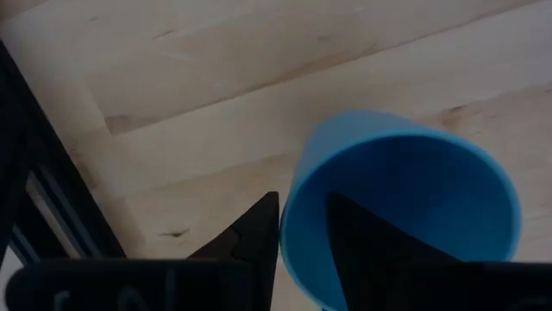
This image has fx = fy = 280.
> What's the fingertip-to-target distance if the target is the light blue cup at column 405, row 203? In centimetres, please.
7.4 cm.
